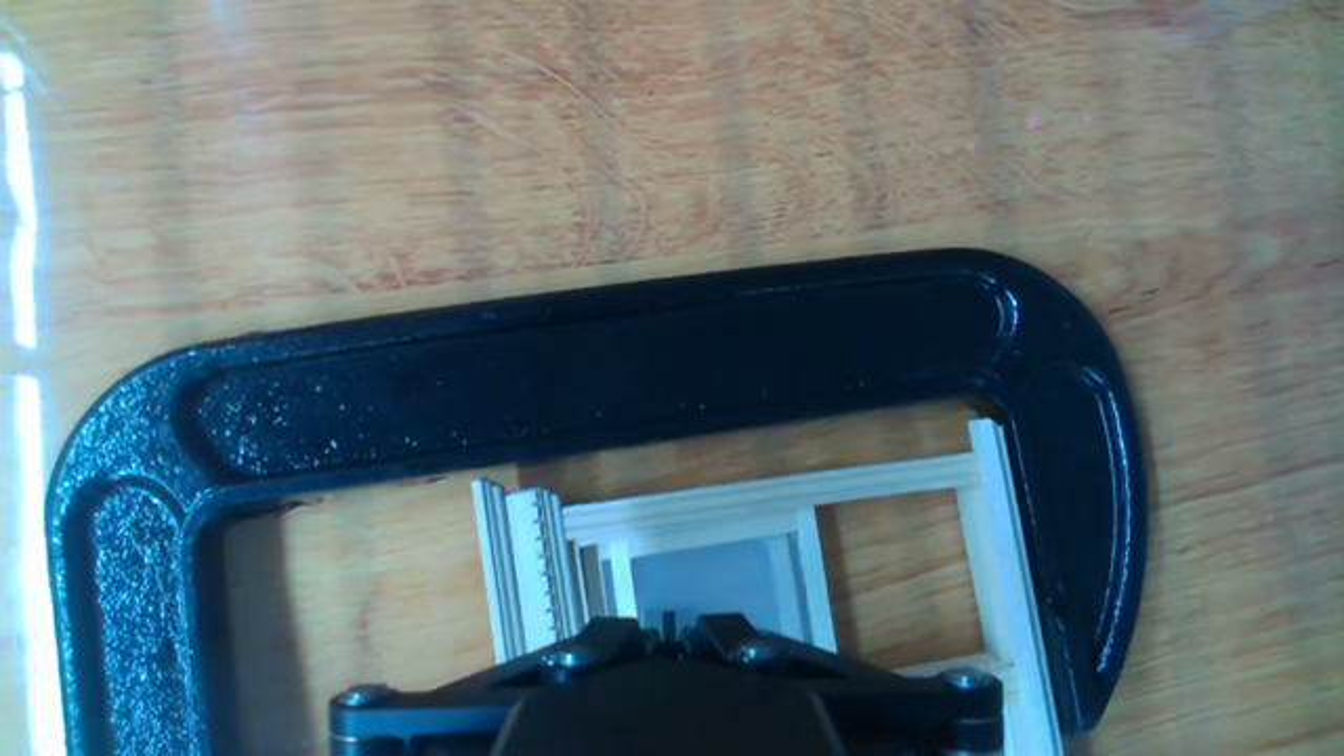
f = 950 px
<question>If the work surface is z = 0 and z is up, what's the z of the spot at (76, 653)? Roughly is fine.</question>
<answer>17 millimeters</answer>
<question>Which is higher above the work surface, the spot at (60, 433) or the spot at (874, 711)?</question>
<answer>the spot at (874, 711)</answer>
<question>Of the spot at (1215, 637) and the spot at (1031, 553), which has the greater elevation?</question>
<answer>the spot at (1031, 553)</answer>
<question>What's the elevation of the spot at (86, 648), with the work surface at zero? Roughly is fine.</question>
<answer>17 millimeters</answer>
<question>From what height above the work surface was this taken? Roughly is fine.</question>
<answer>277 millimeters</answer>
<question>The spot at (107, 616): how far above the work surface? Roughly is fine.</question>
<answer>15 millimeters</answer>
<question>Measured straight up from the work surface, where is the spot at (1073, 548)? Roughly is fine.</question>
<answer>18 millimeters</answer>
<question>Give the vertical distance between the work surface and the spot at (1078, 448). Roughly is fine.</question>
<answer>16 millimeters</answer>
